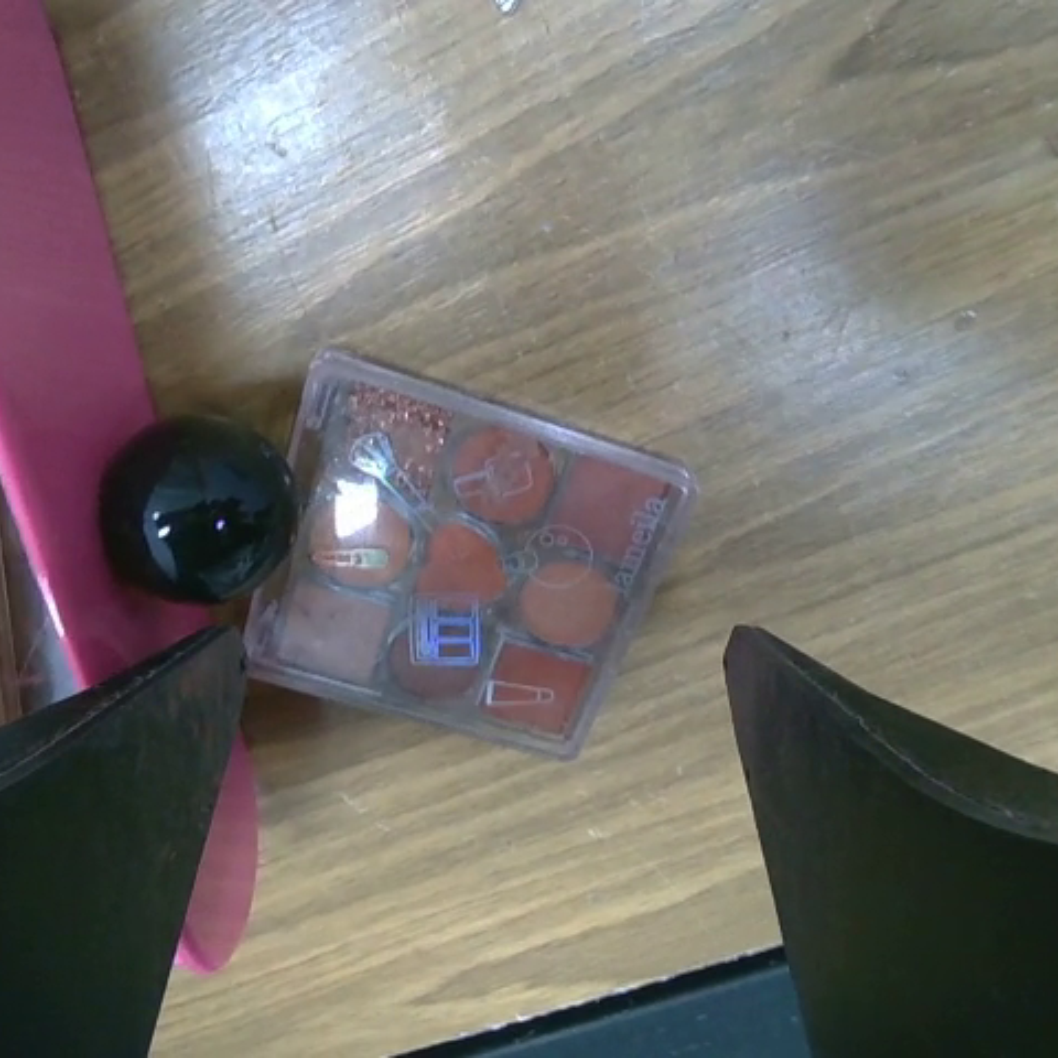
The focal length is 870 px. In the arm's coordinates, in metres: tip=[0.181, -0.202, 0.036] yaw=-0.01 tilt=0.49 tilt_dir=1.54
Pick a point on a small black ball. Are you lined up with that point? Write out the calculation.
Small black ball: at (197, 490)
Going straight down, the gripper lands at: (484, 603)
Gap right in the picture ≈ -0.041 m
Gap up in the picture ≈ 0.034 m
Picture right, in the arm's axes = (cos(yaw), sin(yaw)) = (cos(-0.01), sin(-0.01)) = (1.000, -0.010)
Picture up, in the arm's axes = (-sin(yaw), cos(yaw)) = (0.010, 1.000)
Move = gap right × picture right + gap up × picture up = -0.041 × (1.000, -0.010) + 0.034 × (0.010, 1.000) = (-0.041, 0.034) m
Goal = tip + move = (0.181, -0.202) + (-0.041, 0.034) = (0.140, -0.168) m
Length of the move = √((-0.041)² + 0.034²) = 0.053 m
Lined up (within 0.02 m)? 0.053 ≥ 0.02, so no
